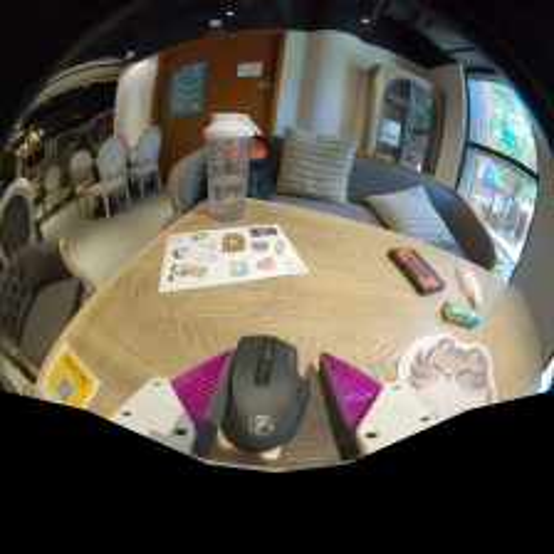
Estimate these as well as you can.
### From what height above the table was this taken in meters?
0.206

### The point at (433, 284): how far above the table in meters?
0.016

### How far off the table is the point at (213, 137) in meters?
0.179

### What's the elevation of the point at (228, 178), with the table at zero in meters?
0.095

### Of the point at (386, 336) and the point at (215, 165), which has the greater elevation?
point at (215, 165)

